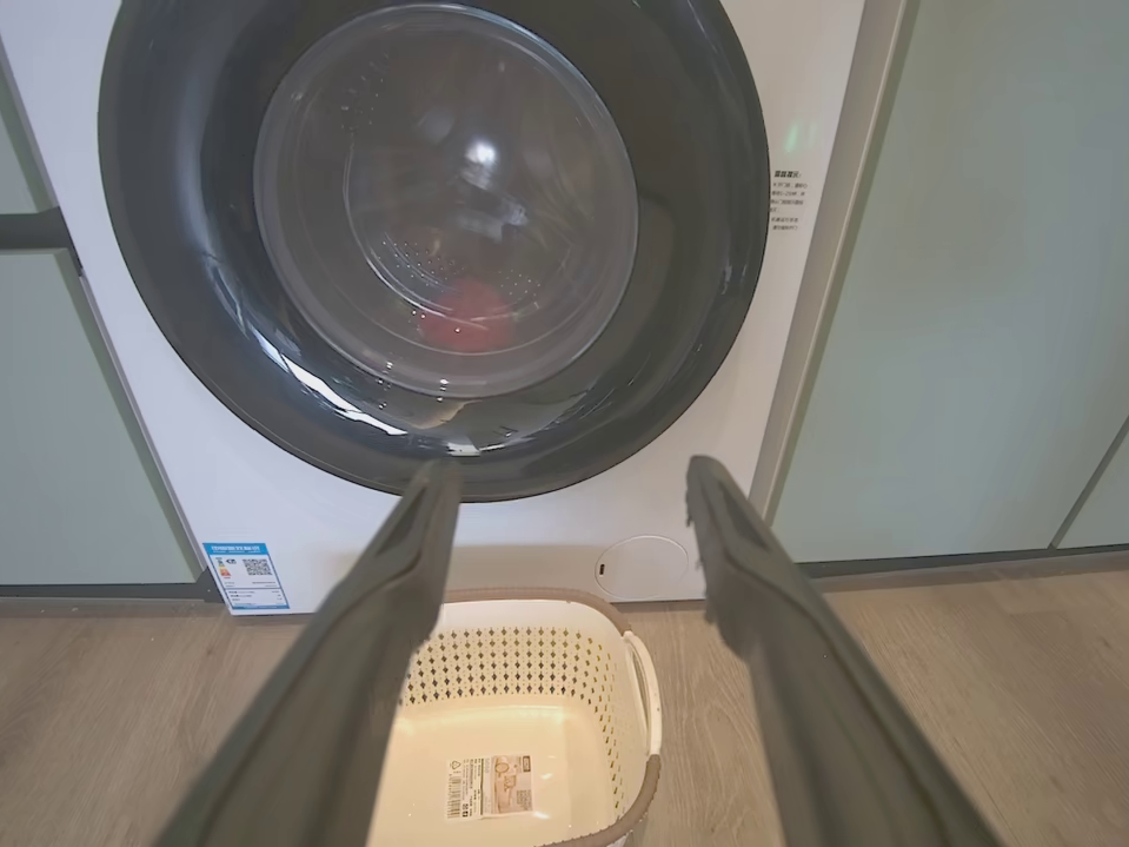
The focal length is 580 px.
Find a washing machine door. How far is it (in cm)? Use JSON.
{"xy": [436, 233], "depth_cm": 48.0}
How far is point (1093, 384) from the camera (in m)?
0.611
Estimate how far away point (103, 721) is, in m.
0.609
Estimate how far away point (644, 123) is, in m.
0.411
